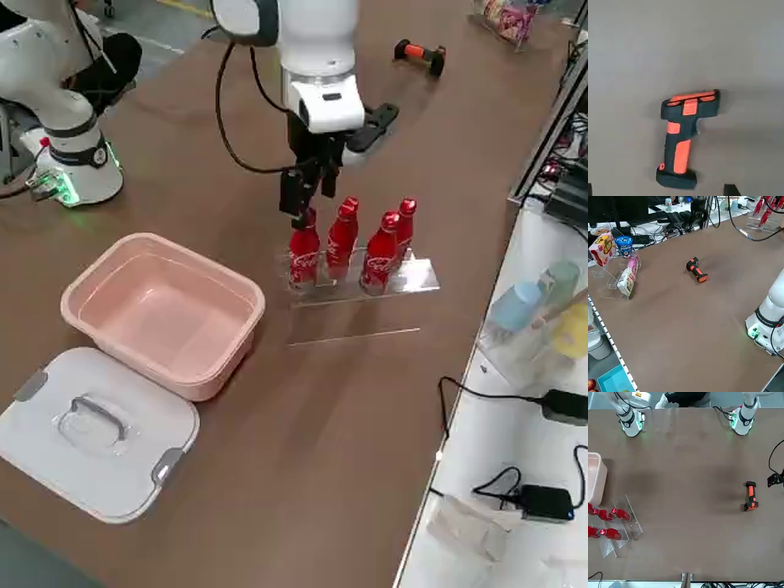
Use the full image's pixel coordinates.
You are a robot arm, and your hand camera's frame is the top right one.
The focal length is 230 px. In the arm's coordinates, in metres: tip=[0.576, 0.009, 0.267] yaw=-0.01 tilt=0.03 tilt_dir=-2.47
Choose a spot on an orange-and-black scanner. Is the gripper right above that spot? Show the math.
Orange-and-black scanner: pixel (683, 137)
Where the gripper would land: (671, 125)
Gap right in the picture ≈ 0.021 m
Gap up in the picture ≈ -0.023 m
Picture right, in the arm's axes = (cos(yaw), sin(yaw)) = (cos(-0.01), sin(-0.01)) = (1.000, -0.010)
Picture up, in the arm's axes = (-sin(yaw), cos(yaw)) = (0.010, 1.000)
Move = gap right × picture right + gap up × picture up = 0.021 × (1.000, -0.010) + (-0.023) × (0.010, 1.000) = (0.021, -0.023) m
Target = tip + move = (0.576, 0.009) + (0.021, -0.023) = (0.597, -0.014) m
Distance to move = √(0.021² + (-0.023)²) = 0.031 m
Lined up (within 0.02 m)? 0.031 ≥ 0.02, so no
